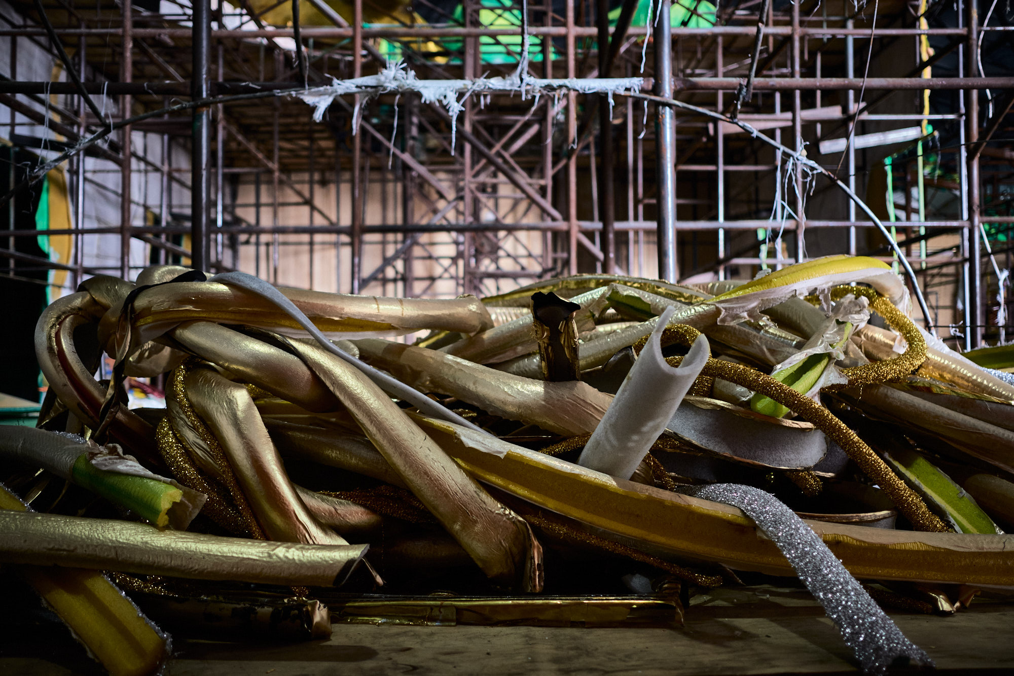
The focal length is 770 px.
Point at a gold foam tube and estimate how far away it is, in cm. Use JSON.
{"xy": [434, 477], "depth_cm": 127.6}
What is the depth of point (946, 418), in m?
1.501
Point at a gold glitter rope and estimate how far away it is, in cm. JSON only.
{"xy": [834, 433], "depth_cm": 141.6}
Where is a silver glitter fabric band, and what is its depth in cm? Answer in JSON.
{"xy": [823, 578], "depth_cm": 115.8}
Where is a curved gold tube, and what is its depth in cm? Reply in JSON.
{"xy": [310, 304], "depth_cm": 148.8}
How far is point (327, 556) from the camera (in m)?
1.118
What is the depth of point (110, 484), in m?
1.206
